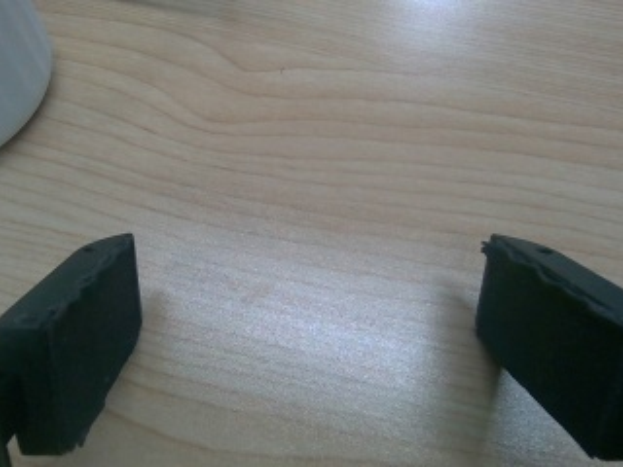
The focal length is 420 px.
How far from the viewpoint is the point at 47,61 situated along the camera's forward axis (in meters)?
0.127

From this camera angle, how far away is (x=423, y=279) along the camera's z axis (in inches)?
4.39

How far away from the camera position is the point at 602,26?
0.543ft

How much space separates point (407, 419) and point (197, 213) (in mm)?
73

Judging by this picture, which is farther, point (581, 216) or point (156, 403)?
point (581, 216)

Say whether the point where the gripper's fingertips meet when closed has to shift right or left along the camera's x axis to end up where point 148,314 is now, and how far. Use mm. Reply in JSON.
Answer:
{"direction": "left", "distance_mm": 38}

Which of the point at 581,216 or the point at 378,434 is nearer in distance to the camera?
the point at 378,434

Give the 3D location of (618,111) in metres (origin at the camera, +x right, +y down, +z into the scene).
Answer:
(0.098, -0.039, 0.145)

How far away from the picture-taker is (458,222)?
4.74 inches

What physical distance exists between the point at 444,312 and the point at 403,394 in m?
0.023

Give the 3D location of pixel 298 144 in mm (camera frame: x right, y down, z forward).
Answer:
(-4, -27, 129)

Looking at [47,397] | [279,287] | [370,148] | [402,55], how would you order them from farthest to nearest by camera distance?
[402,55], [370,148], [279,287], [47,397]

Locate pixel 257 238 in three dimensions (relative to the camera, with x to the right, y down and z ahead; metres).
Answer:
(-0.015, 0.001, 0.113)

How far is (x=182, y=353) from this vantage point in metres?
0.097

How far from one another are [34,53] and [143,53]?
0.117 ft

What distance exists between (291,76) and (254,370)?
0.317 feet

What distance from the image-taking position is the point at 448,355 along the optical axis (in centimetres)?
10.3

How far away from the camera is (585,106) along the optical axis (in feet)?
0.478

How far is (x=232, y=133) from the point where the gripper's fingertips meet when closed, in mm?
47

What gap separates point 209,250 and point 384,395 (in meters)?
0.056

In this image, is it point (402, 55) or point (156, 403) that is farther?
point (402, 55)

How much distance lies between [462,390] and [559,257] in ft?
0.126

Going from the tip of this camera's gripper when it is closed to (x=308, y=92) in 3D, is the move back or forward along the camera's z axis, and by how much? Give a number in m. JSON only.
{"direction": "forward", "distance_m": 0.027}

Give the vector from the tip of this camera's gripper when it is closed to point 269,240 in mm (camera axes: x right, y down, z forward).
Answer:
(-10, -5, 0)

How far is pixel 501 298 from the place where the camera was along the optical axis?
8.4 centimetres

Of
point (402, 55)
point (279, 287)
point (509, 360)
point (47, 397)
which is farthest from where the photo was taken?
point (402, 55)

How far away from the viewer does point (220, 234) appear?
11.3 cm
